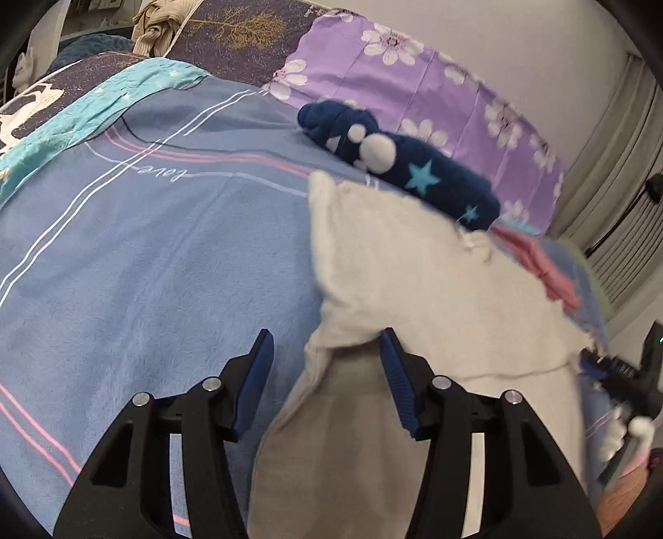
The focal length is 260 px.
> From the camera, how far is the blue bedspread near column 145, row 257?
146 mm
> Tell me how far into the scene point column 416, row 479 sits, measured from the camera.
102 mm
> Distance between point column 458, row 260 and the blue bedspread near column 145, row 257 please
308 mm
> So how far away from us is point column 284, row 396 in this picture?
121 mm
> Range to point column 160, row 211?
183 mm
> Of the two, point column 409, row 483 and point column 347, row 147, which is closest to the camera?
point column 409, row 483
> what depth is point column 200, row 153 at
273 mm
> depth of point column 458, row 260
273 mm
